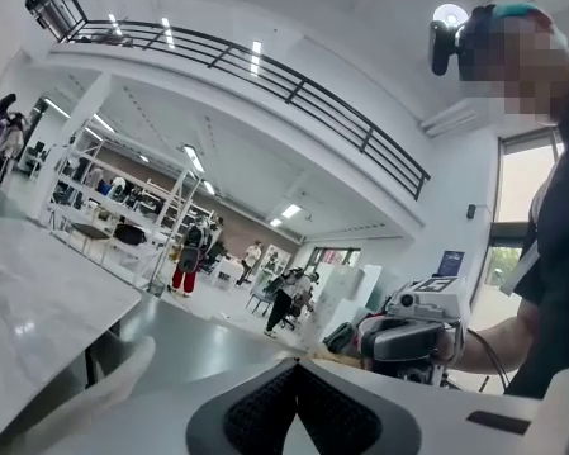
What's the distance from my viewpoint to the point at (398, 275) in m? Digits only.
2.57
How far off is the point at (387, 138) from whoever took this picture in m? Digits only.
2.87
What distance is the point at (345, 128) from the camera at in m? Digits only.
2.76
Say the depth of the point at (416, 313). Measure in m. Digits only.
0.20
The point at (439, 254) nearer to the lens than the point at (417, 219)?
yes
Determine whether the point at (331, 131) is positioned at a distance of less than 1 meter from the camera.
no
